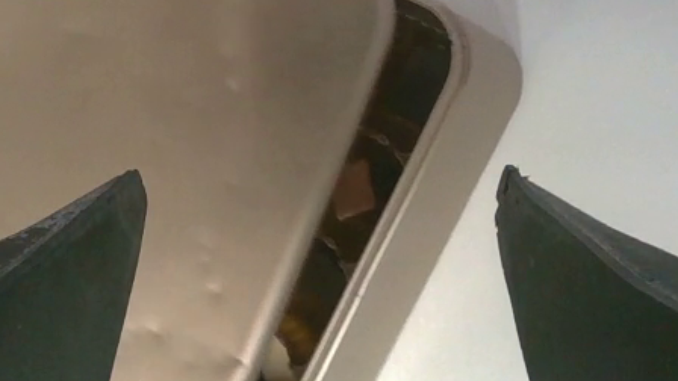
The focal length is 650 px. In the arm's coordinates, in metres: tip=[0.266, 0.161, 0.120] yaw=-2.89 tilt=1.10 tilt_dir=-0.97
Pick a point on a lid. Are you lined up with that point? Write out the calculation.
Lid: pixel (109, 26)
Going straight down, the gripper lands at: (433, 185)
Offset right in the picture ≈ -0.080 m
Offset up in the picture ≈ 0.050 m
Picture right, in the arm's axes = (cos(yaw), sin(yaw)) = (cos(-2.89), sin(-2.89)) = (-0.969, -0.249)
Picture up, in the arm's axes = (-sin(yaw), cos(yaw)) = (0.249, -0.969)
Move = offset right × picture right + offset up × picture up = -0.080 × (-0.969, -0.249) + 0.050 × (0.249, -0.969) = (0.090, -0.029) m
New position = tip + move = (0.266, 0.161) + (0.090, -0.029) = (0.356, 0.132) m
Length of the move = √(0.090² + (-0.029)²) = 0.095 m
Lined up (within 0.02 m)? 0.095 ≥ 0.02, so no
